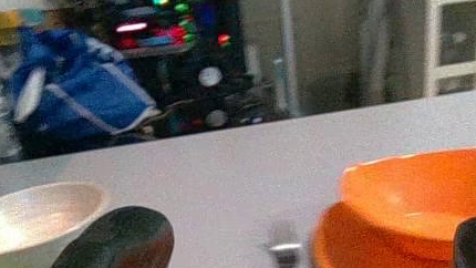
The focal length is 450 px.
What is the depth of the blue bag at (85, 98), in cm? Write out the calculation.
True size ≈ 21.8 cm
Endpoints: (84, 138), (87, 35)
Size in pixels = √((87 - 84)² + (138 - 35)²) = 103 px
Distance = focal length × true size / size in pixels = 450 × 21.8 / 103 = 95.2 cm
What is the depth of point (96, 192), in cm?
47.3
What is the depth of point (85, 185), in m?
0.488
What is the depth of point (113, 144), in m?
0.947
